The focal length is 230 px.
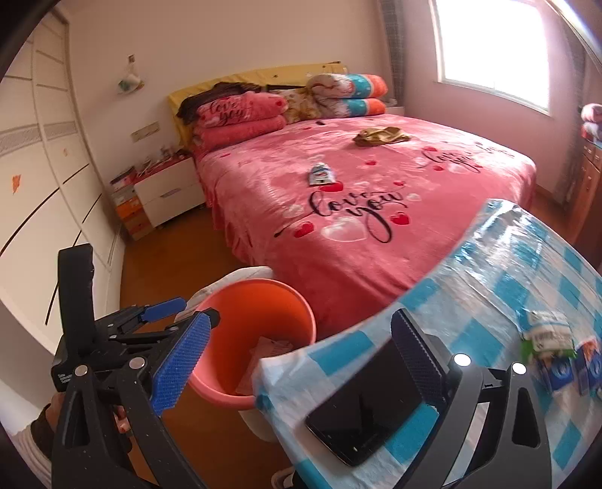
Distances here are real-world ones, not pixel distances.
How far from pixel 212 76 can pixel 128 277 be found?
1768 mm

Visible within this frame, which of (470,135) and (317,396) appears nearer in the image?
(317,396)

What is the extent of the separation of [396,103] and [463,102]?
2.917ft

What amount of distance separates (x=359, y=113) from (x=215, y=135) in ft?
3.972

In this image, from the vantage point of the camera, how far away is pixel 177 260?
4.273 feet

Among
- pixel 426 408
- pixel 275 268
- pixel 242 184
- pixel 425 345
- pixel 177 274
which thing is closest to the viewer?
pixel 425 345

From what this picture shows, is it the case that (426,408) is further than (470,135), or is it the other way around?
(470,135)

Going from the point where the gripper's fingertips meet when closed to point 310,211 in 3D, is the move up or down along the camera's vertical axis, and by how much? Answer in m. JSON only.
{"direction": "up", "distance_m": 0.136}

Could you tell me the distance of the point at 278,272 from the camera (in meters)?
0.563

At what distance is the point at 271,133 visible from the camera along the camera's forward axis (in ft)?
5.043

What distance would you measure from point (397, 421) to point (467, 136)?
178.2cm

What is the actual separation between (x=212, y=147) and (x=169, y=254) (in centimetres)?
78.1

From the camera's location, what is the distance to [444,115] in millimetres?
2033

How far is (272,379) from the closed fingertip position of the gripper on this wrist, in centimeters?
11.5

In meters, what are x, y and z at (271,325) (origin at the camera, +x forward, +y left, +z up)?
(0.458, 0.065, -0.156)

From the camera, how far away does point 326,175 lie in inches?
29.94

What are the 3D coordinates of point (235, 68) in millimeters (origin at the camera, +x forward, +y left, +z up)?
(1561, 614, 1635)

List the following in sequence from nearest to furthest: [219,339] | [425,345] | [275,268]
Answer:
[425,345], [219,339], [275,268]

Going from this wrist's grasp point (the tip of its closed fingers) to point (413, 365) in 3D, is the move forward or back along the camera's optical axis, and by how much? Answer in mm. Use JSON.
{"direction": "back", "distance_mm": 50}

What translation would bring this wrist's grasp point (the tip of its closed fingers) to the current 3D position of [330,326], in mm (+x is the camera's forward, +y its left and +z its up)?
(288, -50, -108)

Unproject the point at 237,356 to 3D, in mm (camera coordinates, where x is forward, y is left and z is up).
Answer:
(448, 141, -229)

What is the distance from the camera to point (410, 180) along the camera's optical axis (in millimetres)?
686

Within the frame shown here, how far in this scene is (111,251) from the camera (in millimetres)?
1254

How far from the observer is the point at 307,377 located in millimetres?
189

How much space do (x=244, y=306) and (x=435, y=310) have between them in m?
0.325

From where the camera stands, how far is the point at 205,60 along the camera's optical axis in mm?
1380
